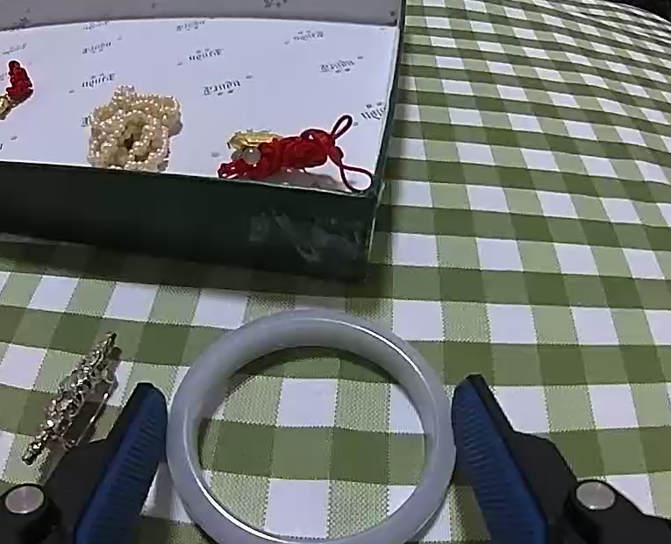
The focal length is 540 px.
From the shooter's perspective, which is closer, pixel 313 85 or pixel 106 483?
pixel 106 483

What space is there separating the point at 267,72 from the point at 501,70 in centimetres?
12.4

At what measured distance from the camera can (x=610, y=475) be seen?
0.390ft

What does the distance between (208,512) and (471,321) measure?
3.53 inches

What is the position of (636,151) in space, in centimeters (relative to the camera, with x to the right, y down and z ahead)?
(14.1, -5.4, 21.7)

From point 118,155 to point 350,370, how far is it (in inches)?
4.82

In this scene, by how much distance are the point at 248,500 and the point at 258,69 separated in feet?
0.672

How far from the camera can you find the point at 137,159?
194mm

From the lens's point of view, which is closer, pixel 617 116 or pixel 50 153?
pixel 50 153

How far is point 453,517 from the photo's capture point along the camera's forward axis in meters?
0.114

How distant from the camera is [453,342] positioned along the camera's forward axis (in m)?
0.147

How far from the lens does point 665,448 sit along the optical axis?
0.123 meters

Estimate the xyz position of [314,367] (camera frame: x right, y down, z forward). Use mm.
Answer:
(-5, 25, 141)

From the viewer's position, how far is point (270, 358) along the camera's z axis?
0.143 metres

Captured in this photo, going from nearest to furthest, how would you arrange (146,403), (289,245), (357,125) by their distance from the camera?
1. (146,403)
2. (289,245)
3. (357,125)

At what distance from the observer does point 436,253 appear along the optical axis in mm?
170

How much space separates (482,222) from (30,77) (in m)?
0.254

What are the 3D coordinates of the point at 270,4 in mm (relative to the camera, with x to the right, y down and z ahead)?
(-38, -161, 293)

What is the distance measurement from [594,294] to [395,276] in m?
0.066

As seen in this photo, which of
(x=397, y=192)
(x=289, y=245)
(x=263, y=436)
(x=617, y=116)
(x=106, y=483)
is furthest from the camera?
(x=617, y=116)

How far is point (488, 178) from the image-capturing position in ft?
0.650

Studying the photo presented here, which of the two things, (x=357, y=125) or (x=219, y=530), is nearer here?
(x=219, y=530)

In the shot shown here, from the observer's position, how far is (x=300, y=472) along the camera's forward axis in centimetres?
12.1
